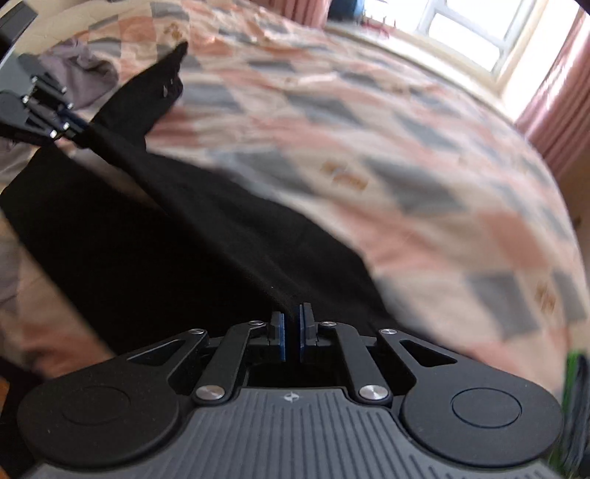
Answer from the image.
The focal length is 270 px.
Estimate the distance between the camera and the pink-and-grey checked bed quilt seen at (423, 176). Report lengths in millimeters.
461
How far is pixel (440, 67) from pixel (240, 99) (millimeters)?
1733
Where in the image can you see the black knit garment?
(154, 235)
